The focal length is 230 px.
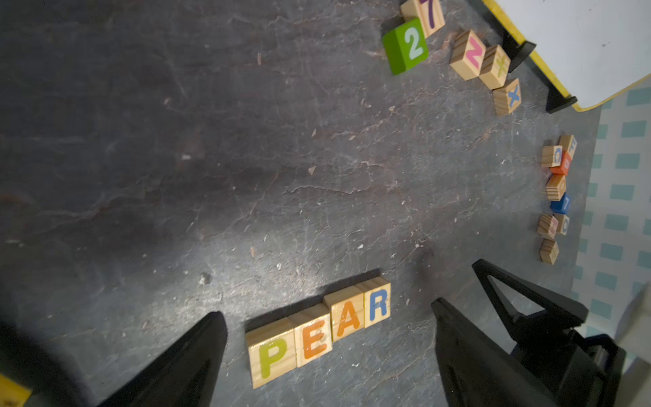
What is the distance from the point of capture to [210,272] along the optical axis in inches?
5.48

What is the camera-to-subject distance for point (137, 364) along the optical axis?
0.13 m

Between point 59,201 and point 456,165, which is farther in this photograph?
point 456,165

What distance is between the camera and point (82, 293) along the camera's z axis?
0.366 ft

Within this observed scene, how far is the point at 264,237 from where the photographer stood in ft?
0.50

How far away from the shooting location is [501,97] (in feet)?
0.85

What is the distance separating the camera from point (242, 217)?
0.14 meters

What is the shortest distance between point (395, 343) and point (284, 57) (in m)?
0.26

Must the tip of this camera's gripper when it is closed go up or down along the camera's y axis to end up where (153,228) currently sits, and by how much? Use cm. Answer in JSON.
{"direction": "up", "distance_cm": 3.5}

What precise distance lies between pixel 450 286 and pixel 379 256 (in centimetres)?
12.4

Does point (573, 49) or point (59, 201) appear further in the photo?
point (573, 49)

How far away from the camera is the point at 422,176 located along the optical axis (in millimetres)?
223

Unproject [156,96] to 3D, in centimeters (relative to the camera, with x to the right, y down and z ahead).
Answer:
(-8.9, -4.9, 11.7)

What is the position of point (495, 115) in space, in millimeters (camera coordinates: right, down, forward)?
(203, -93, 274)

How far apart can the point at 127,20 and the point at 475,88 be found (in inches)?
11.60

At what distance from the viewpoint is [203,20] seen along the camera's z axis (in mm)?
123

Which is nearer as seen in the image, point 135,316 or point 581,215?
point 135,316

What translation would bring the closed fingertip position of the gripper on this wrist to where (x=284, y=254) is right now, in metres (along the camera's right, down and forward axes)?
(-0.031, -0.013, 0.066)

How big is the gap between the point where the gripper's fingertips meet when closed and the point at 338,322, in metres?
0.09

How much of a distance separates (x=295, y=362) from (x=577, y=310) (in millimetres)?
225

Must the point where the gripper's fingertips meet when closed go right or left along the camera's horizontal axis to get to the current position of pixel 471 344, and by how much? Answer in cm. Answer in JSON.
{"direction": "right", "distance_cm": 4.8}

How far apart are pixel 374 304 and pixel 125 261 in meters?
0.17

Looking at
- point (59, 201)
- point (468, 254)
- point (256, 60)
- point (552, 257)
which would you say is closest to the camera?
point (59, 201)

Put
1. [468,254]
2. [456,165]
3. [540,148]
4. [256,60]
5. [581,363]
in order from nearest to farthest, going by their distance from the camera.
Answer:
[256,60] → [581,363] → [456,165] → [468,254] → [540,148]

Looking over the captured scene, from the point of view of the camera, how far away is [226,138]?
135 millimetres

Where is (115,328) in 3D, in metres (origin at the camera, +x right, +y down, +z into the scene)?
(-0.112, 0.064, 0.119)

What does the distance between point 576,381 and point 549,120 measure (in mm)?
350
